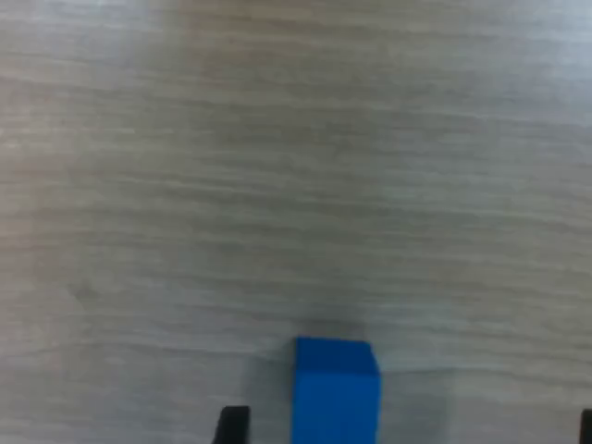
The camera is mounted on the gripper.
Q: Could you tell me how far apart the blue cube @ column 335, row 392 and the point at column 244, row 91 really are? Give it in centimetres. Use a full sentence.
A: The straight-line distance between the blue cube @ column 335, row 392 and the point at column 244, row 91 is 9.3 cm.
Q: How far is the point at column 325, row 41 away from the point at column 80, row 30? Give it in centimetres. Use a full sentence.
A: The vector from the point at column 325, row 41 to the point at column 80, row 30 has a length of 7.2 cm.
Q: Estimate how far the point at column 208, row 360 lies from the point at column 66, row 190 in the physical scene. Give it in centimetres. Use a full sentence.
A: The segment joining the point at column 66, row 190 and the point at column 208, row 360 has a length of 7.2 cm.
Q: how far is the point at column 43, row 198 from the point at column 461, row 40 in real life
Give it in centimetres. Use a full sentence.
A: A string stretched from the point at column 461, row 40 to the point at column 43, row 198 would measure 13.6 cm.
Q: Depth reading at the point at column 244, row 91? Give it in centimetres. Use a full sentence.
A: Looking through the camera, the point at column 244, row 91 is about 17.1 cm away.
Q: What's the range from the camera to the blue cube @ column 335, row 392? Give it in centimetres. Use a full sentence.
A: Along the camera's viewing axis, the blue cube @ column 335, row 392 is 16.4 cm out.
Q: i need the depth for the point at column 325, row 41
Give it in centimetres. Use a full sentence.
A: The distance from the camera to the point at column 325, row 41 is 16.8 cm.
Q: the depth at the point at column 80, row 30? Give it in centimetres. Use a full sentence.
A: The image puts the point at column 80, row 30 at a depth of 16.8 cm.
